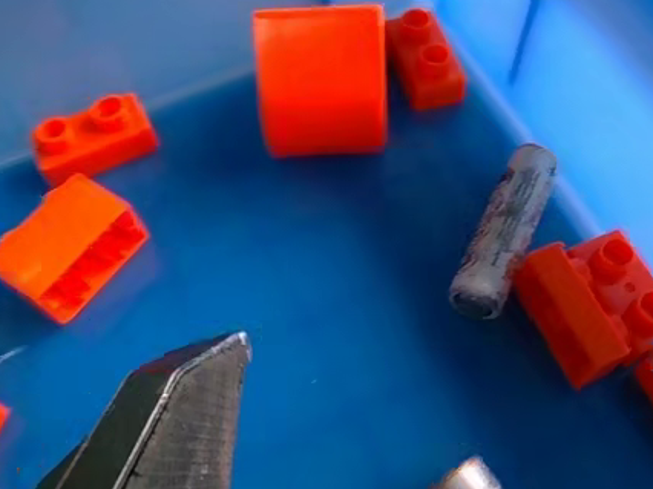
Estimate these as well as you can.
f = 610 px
Suppose the image is cut in two down the middle and only the left piece is saved. Is the battery at (495,252) in the saved piece?
=> No
Which side of the image is free of the battery at (495,252), right or left?
=> Left
